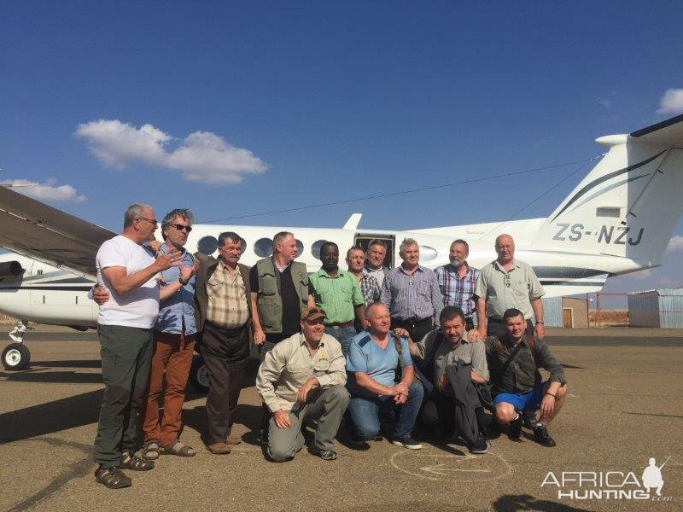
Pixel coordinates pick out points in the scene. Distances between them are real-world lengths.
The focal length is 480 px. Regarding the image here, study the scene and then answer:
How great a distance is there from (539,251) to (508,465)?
7.59 meters

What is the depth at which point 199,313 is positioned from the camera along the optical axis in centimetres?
436

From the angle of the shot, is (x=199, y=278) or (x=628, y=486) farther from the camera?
(x=199, y=278)

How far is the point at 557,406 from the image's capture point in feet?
15.3

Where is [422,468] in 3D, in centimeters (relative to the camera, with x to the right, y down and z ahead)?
(67, 176, 396)

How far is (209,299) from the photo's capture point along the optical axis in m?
4.38

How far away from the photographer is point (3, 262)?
930cm

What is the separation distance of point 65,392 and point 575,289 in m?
9.76

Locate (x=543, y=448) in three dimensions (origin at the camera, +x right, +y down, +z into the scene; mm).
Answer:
(1909, 1821, 4520)

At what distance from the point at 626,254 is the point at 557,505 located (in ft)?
30.3

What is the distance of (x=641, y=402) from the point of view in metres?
6.57

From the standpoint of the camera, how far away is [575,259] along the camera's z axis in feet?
34.2

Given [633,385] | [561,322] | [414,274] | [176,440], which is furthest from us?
[561,322]

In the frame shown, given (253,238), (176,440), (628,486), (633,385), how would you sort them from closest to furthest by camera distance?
(628,486)
(176,440)
(633,385)
(253,238)

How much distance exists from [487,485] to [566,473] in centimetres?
77

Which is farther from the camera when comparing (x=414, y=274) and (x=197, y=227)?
(x=197, y=227)

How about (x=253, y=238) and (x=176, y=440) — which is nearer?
(x=176, y=440)

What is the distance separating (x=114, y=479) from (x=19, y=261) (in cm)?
762

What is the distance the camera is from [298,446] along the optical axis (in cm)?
425

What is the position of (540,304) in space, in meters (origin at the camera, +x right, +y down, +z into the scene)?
(2.31, 0.56, 5.55)

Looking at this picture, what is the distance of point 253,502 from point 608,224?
34.4 ft

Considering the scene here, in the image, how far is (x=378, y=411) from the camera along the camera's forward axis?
4.75 metres

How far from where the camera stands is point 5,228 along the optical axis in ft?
18.0
